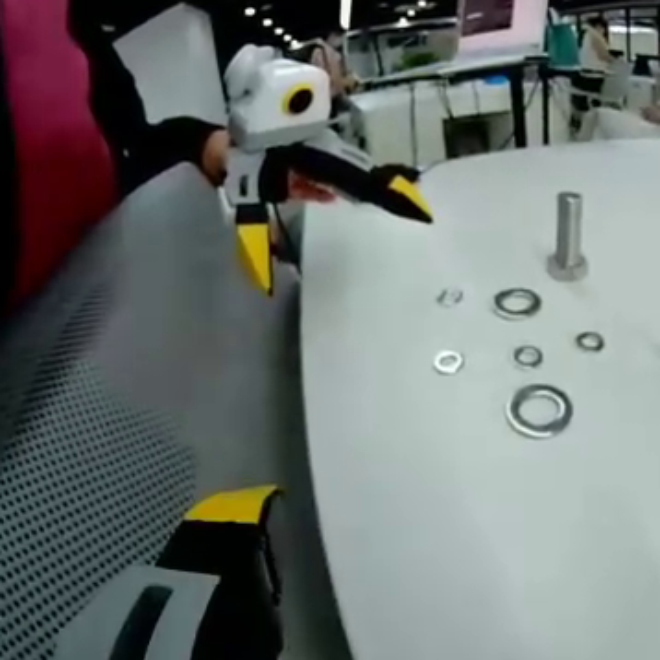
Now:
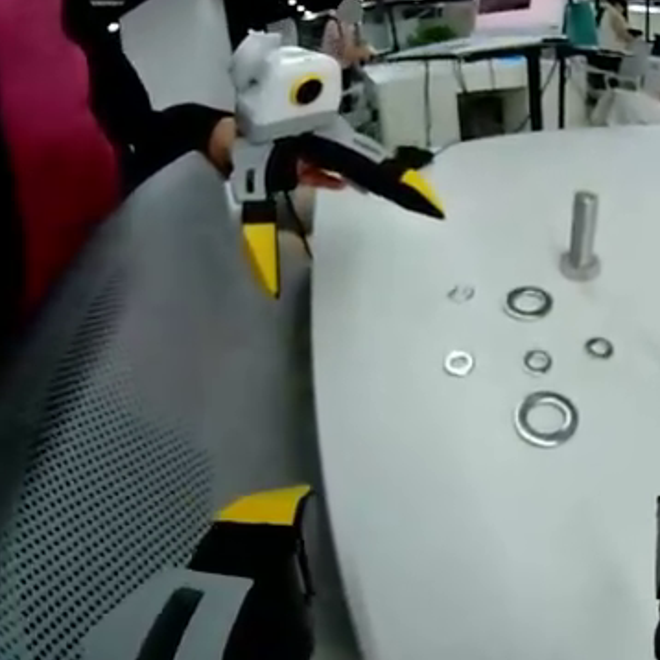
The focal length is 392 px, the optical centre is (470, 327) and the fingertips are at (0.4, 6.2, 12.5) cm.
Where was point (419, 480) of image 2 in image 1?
[409, 476]
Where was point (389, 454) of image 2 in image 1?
[379, 452]
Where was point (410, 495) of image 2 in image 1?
[400, 492]
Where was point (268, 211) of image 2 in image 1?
[261, 214]
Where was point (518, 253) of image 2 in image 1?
[506, 258]
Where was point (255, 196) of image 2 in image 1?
[248, 199]
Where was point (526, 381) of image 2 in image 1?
[517, 375]
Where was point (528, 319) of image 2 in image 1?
[517, 318]
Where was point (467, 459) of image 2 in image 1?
[458, 454]
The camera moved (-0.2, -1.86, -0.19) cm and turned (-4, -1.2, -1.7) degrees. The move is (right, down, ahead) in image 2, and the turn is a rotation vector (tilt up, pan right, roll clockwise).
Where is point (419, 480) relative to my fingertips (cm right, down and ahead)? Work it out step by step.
Match in image 1: (409, 476)
Lens distortion: small
With the camera's turn undone = (409, 476) rotated by (4, 1.2, 1.7) degrees = (415, 443)
Shift in y = 443 - 480 = -37 px
Pixels from centre = 443 - 327 = 116 px
Depth = (focal length * move down - pixels from centre * move ahead) / shift = (392 * (-1.86) - 116 * (-0.19)) / (-37) = (-729.12 - (-22.04)) / (-37) = -707.08 / (-37) = 19.1 cm
Right of the camera ≈ -2.7 cm
Down from the camera ≈ 7.9 cm
From the fingertips = (right, down, depth) - fingertips = (-2.7, 7.9, 19.1) - (0.4, 6.2, 12.5) = (-3.1, 1.7, 6.6) cm
Between the fingers? no
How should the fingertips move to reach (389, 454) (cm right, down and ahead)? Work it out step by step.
Match in image 1: (379, 452)
Lens distortion: small
With the camera's turn undone = (379, 452) rotated by (4, 1.2, 1.7) degrees = (386, 419)
Shift in y = 419 - 454 = -35 px
Pixels from centre = 419 - 327 = 92 px
Depth = (focal length * move down - pixels from centre * move ahead) / shift = (392 * (-1.86) - 92 * (-0.19)) / (-35) = (-729.12 - (-17.48)) / (-35) = -711.64 / (-35) = 20.3 cm
Right of the camera ≈ -4.4 cm
Down from the camera ≈ 6.9 cm
From the fingertips = (right, down, depth) - fingertips = (-4.4, 6.9, 20.3) - (0.4, 6.2, 12.5) = (-4.8, 0.7, 7.8) cm
Between the fingers? no
